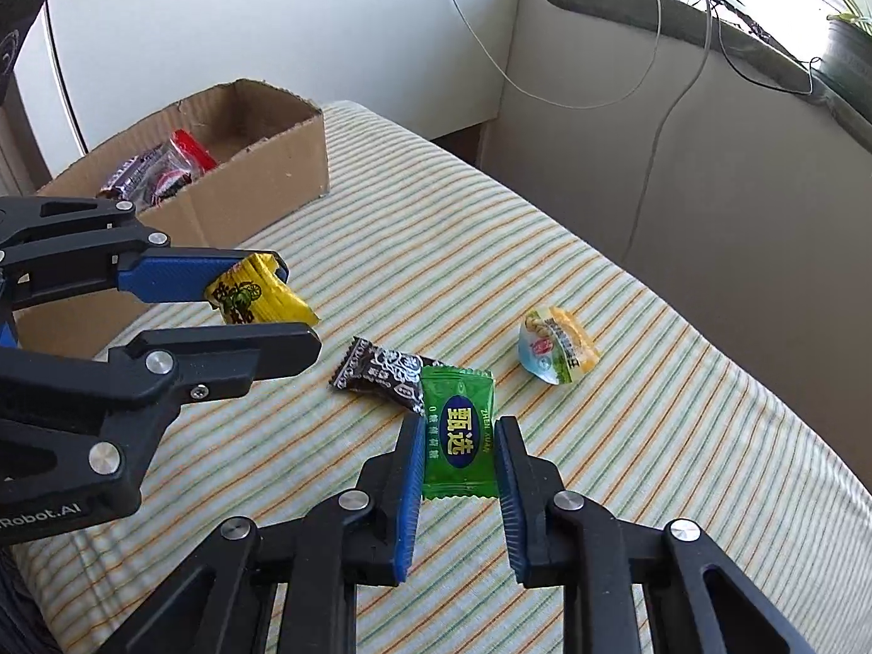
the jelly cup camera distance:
17 cm
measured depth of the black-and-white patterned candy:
17 cm
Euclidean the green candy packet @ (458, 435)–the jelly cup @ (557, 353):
8 cm
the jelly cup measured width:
4 cm
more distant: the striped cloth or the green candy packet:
the striped cloth
